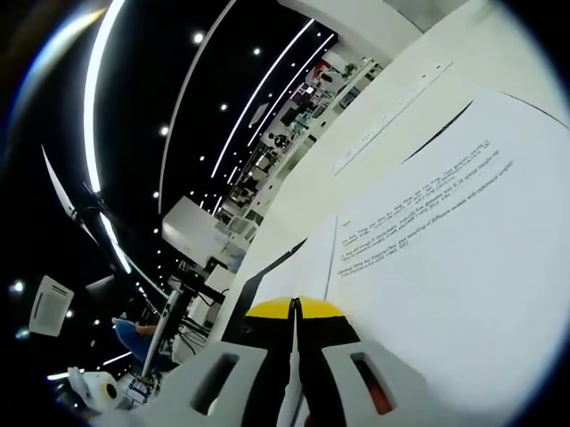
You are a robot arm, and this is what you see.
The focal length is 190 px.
Is the spot at column 270, row 204 farther from the camera than the spot at column 306, row 197, or is it the other way around?
Answer: The spot at column 270, row 204.
What's farther from the viewpoint: the spot at column 236, row 260 or the spot at column 390, row 125?
Answer: The spot at column 236, row 260.
How far would I have to move to get from the spot at column 236, row 260 to the spot at column 413, row 96 in a straight line? No need to be exact. Write numbers in words.
Answer: Four hundred eleven centimetres.
what's the real distance the spot at column 390, row 125 to the spot at column 413, row 194
No need to be exact. Write numbers in words.
Answer: Nineteen centimetres.
How far is the spot at column 413, row 194 from me, looking through this camera? No need to be exact. Write numbers in words.
Answer: Twelve centimetres.
